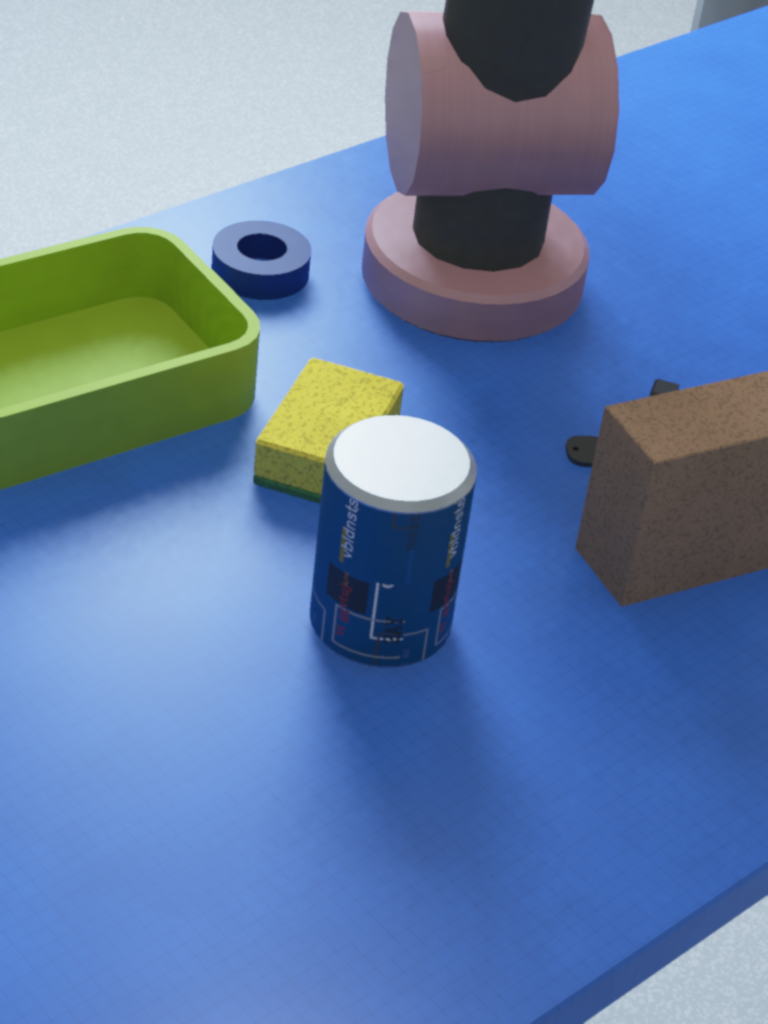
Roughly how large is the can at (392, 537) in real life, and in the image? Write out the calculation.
Real size ~ 12.6 cm
Opposite edges: (379, 666), (406, 417)
Size in pixels = sqrt((406 - 379)**2 + (666 - 417)**2) = 250 px
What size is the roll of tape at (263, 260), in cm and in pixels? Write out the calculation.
Real size ~ 6.0 cm
Opposite edges: (212, 257), (309, 263)
Size in pixels = sqrt((309 - 212)**2 + (263 - 257)**2) = 97 px
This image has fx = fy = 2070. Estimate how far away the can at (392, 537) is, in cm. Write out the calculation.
Distance from the camera = focal length * real size / size in pixels = 2070 * 12.6 / 250 = 104.3 cm
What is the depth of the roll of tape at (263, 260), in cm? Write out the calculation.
Distance from the camera = focal length * real size / size in pixels = 2070 * 6.0 / 97 = 128.0 cm
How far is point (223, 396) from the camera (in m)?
1.177
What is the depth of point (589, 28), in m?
1.218
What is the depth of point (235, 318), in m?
1.197
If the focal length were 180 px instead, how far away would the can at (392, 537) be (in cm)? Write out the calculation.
Distance from the camera = focal length * real size / size in pixels = 180 * 12.6 / 250 = 9.1 cm
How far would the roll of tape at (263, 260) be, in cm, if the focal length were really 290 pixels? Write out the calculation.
Distance from the camera = focal length * real size / size in pixels = 290 * 6.0 / 97 = 17.9 cm
